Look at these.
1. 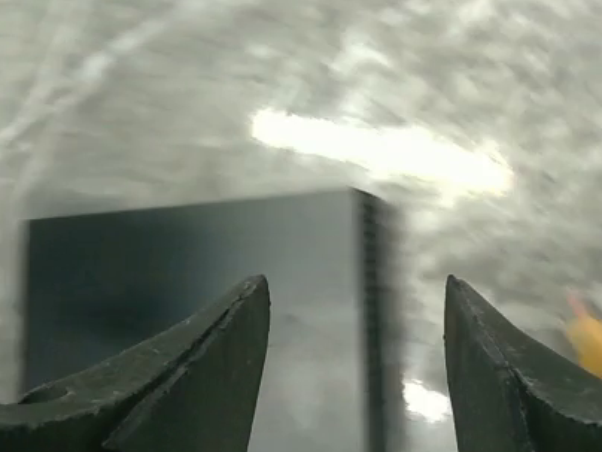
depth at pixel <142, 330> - 241 mm
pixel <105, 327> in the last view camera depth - 250 mm
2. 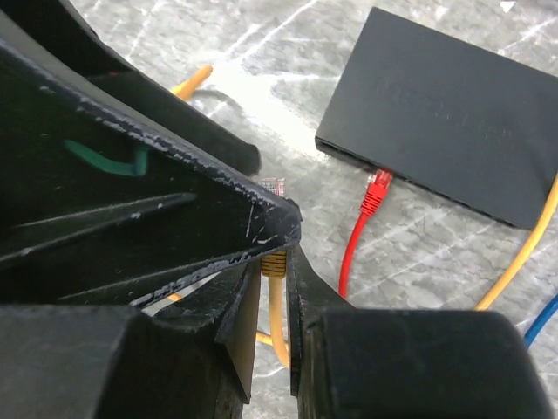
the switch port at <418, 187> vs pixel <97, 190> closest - pixel <97, 190>
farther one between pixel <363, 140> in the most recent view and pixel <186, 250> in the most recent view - pixel <363, 140> in the most recent view
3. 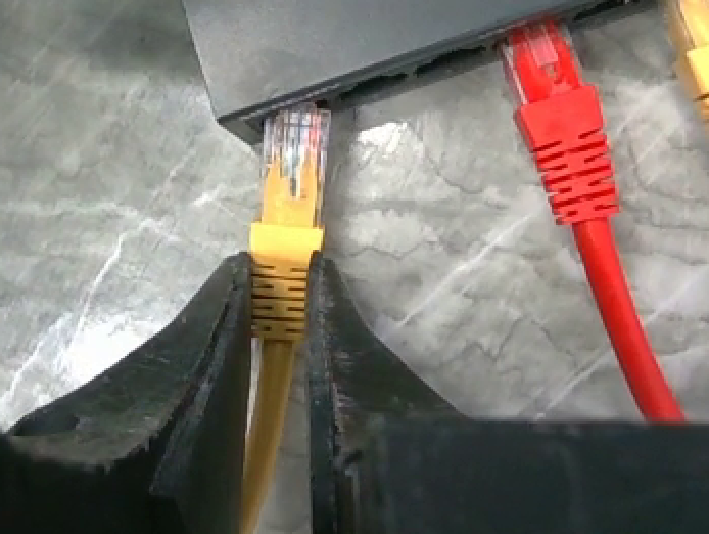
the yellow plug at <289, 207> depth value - 145 mm
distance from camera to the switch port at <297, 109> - 143 mm
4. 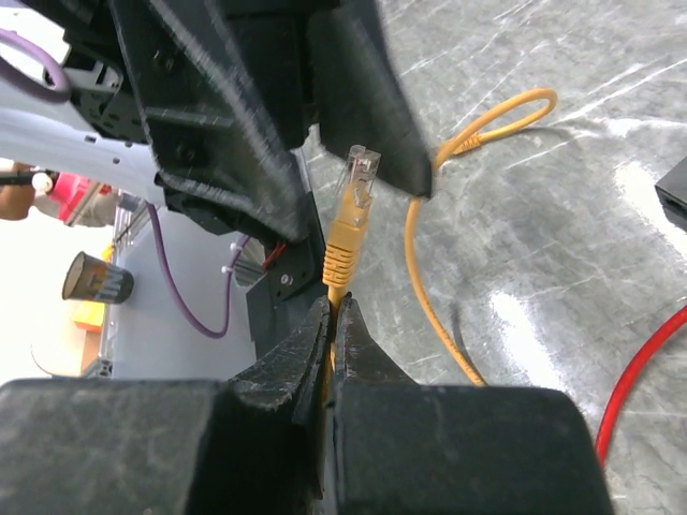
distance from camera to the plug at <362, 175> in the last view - 121 mm
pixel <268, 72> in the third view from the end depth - 268 mm
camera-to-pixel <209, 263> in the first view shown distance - 230 mm
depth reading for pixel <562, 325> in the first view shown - 193 mm
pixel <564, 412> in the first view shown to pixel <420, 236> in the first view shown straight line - 156 mm
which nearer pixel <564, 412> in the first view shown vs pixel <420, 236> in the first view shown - pixel <564, 412> in the first view shown
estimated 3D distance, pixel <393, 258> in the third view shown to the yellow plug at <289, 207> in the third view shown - 24 mm
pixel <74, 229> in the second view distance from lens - 75 mm
